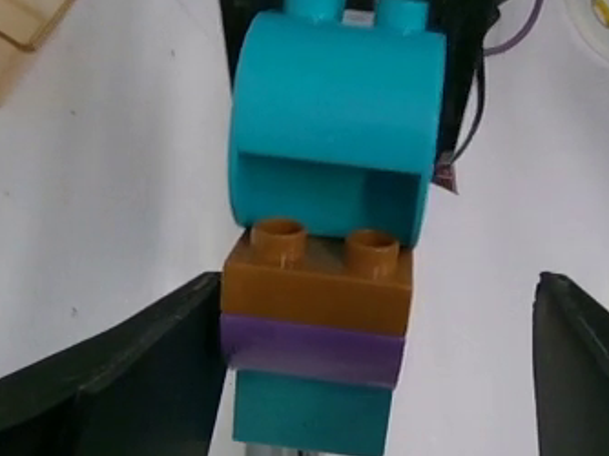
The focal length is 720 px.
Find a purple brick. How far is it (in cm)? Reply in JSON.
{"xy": [265, 345], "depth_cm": 12.4}
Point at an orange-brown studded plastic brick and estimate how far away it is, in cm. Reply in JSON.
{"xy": [292, 276], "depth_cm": 11.8}
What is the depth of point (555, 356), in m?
0.121
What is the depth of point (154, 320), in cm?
11.4
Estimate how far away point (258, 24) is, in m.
0.117
